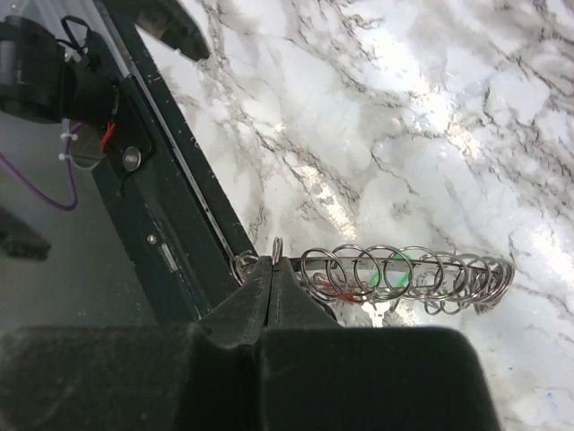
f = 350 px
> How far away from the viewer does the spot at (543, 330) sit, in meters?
0.25 m.
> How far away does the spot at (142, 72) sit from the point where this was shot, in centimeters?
43 cm.
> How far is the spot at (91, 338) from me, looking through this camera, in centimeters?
3 cm.
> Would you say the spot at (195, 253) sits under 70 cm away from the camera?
Yes.
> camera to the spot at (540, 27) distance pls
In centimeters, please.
25 cm.
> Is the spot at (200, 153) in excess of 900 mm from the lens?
No.
